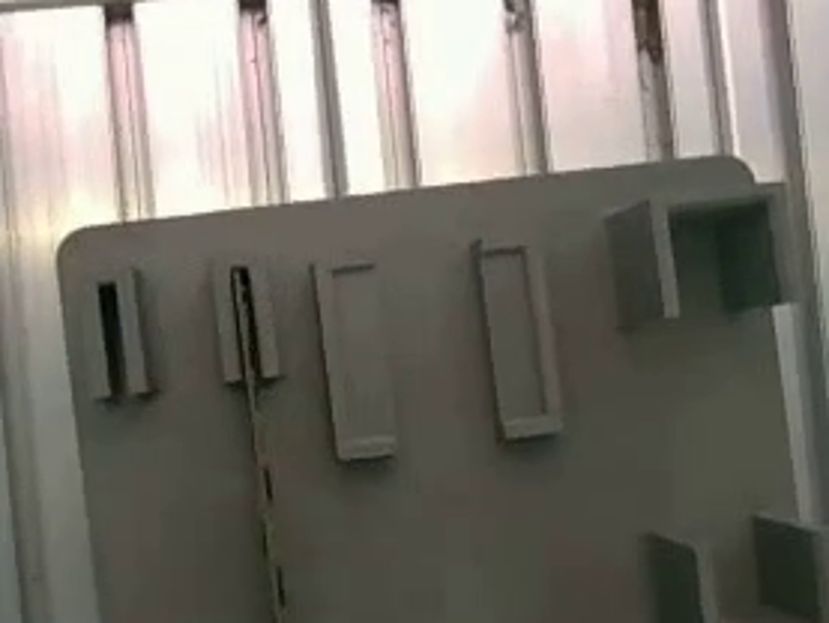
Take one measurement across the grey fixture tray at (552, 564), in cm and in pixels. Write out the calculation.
Physical span ≈ 19.7 cm
Edges: (103, 606), (805, 526)
Span in the image = √((805 - 103)² + (606 - 526)²) = 707 px
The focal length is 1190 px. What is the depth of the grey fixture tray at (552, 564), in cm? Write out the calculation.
Distance from the camera = focal length × physical span / span in the image = 1190 × 19.7 / 707 = 33.2 cm
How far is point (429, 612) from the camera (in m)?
0.343
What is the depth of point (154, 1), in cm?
35.3
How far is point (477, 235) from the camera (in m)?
0.347
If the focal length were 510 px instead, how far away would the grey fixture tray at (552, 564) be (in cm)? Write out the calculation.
Distance from the camera = focal length × physical span / span in the image = 510 × 19.7 / 707 = 14.2 cm
